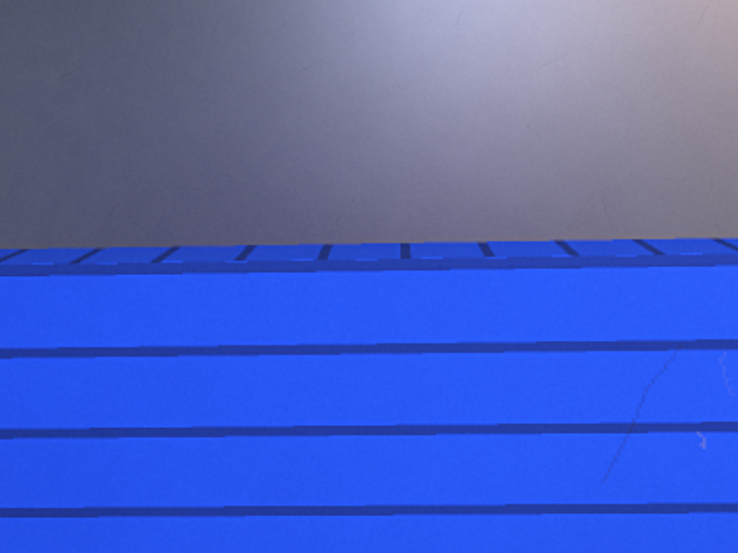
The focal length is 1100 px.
Query: What's the spatial distance between the surface at <595, 485> and the surface at <224, 324>? Report lengths in centimetres.
Result: Roughly 9 centimetres in a straight line.
Query: What's the distance to the surface at <595, 485> from the camera position? Report lengths in centimetres.
Result: Close to 26 centimetres.
Query: Hey, which is nearer the camera, the surface at <224, 324> or the surface at <375, 163>?
Result: Going with the surface at <224, 324>.
Query: So how far away from us is the surface at <362, 391> in this picture? Report lengths in centimetres.
Result: Somewhere near 26 centimetres.
